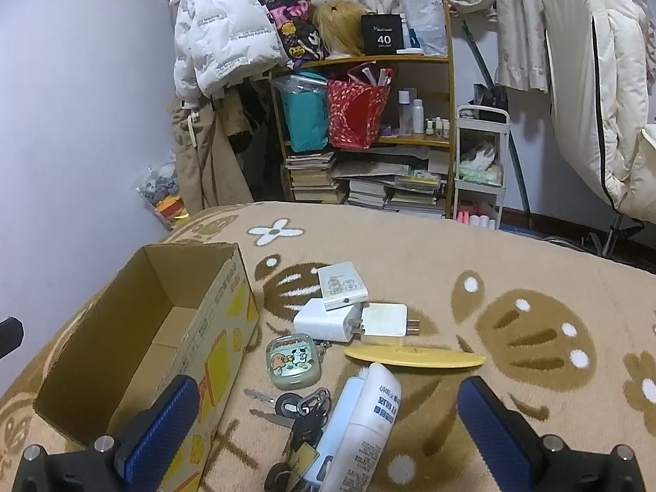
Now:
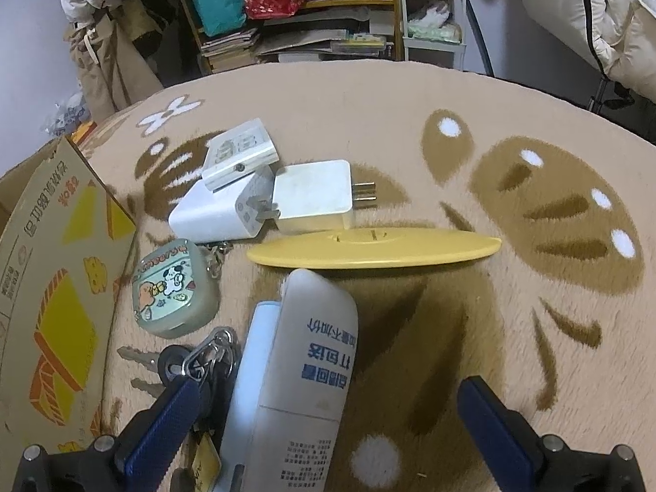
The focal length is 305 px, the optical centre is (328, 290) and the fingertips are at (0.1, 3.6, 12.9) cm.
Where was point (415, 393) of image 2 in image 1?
[428, 434]
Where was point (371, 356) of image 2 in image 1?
[405, 413]
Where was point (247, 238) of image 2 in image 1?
[343, 342]
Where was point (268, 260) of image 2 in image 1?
[357, 355]
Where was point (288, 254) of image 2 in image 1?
[367, 354]
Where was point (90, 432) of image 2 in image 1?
[210, 435]
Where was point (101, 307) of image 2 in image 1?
[235, 361]
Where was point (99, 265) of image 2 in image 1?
[239, 334]
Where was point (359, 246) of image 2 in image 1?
[407, 355]
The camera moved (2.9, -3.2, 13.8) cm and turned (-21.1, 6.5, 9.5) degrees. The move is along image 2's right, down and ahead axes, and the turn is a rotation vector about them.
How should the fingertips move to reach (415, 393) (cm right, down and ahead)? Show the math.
Same point in image 1: (428, 434)
Lens distortion: too large to triangulate
Depth ≈ 14.1 cm
Right of the camera ≈ 4.4 cm
Down from the camera ≈ 5.1 cm
Offset = (right, down, depth) − fingertips = (4.4, 5.1, 14.1) − (0.1, 3.6, 12.9) = (4.3, 1.5, 1.2) cm
Between the fingers? maybe
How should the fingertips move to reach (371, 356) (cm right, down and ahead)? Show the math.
Same point in image 1: (405, 413)
Lens distortion: too large to triangulate
Depth ≈ 15.3 cm
Right of the camera = (x − centre x) × depth / focal length = (371 − 328) × 15.3 / 305 = 2.2 cm
Down from the camera = (y − centre y) × depth / focal length = (356 − 290) × 15.3 / 305 = 3.3 cm
Offset = (right, down, depth) − fingertips = (2.2, 3.3, 15.3) − (0.1, 3.6, 12.9) = (2.1, -0.3, 2.4) cm
Between the fingers? no
